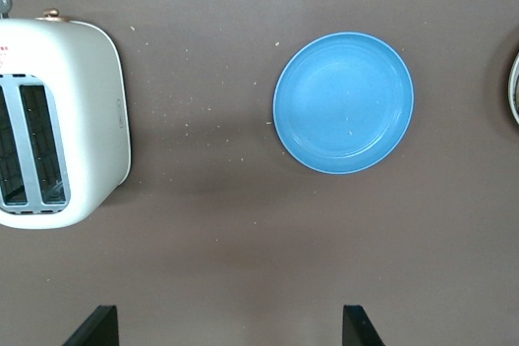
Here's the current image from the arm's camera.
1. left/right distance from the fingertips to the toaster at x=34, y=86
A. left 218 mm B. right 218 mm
A
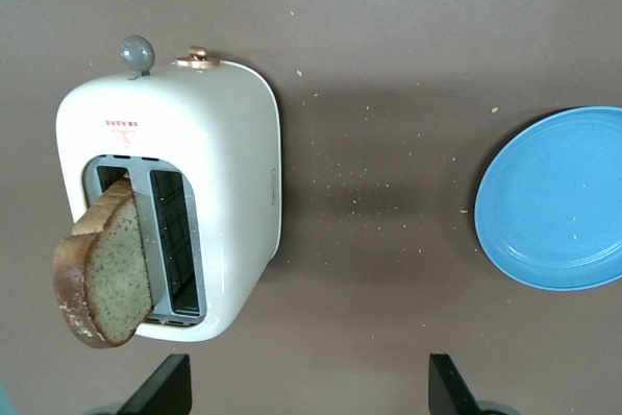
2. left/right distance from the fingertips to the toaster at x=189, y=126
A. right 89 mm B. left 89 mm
B
